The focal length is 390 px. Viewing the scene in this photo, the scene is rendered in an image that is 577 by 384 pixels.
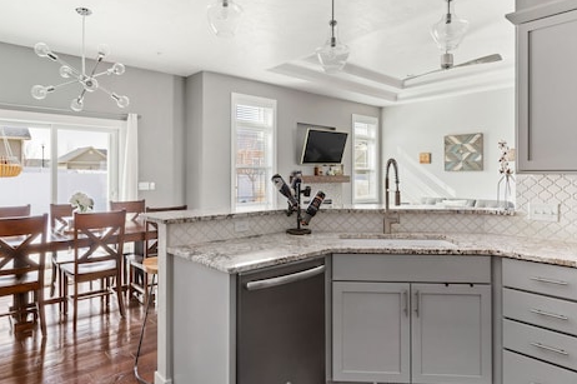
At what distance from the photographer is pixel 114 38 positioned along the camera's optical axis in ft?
14.4

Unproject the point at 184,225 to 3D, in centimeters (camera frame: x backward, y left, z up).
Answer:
(-226, 61, -19)

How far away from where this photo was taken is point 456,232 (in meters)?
2.78

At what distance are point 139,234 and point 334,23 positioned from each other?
2.61m

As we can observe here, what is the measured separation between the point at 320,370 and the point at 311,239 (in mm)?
762

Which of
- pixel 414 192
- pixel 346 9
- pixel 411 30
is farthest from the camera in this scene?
pixel 414 192

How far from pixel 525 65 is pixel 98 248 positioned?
359 cm

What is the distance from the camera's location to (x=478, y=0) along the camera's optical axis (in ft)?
12.0

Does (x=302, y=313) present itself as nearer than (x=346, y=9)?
Yes

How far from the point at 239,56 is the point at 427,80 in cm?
400

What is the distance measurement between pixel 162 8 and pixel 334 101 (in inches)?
184

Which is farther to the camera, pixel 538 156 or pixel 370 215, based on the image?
pixel 370 215

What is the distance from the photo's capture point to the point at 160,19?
3.86 m

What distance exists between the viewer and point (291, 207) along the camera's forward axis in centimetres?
278

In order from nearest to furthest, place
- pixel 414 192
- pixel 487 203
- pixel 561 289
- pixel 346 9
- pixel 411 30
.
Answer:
pixel 561 289, pixel 346 9, pixel 411 30, pixel 487 203, pixel 414 192

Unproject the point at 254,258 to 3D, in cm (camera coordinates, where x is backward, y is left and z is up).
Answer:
(-197, 18, -33)

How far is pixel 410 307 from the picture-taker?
230cm

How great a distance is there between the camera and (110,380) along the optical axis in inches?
98.8

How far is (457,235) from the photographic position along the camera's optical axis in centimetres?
273

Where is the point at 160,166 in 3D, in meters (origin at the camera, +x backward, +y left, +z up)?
(-5.93, 1.99, 0.40)

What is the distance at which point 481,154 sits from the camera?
23.5 ft

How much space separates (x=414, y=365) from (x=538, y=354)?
2.09ft

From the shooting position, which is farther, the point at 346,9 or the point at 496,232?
the point at 346,9
